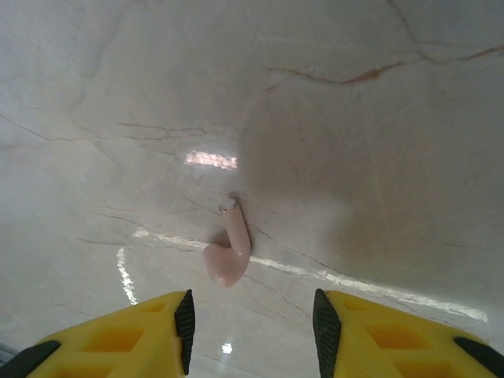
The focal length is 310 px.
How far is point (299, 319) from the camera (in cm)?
11.8
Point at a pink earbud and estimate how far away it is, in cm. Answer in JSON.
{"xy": [228, 257], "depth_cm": 10.6}
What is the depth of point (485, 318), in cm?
9.1
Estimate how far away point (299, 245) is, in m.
0.100
